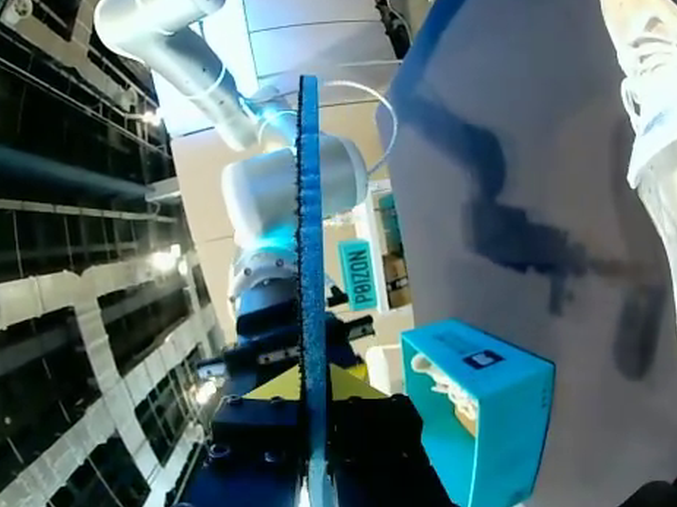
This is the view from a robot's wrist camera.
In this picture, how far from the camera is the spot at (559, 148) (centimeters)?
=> 29.1cm
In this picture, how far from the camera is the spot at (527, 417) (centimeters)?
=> 34.4cm
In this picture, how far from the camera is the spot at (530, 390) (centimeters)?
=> 34.4cm
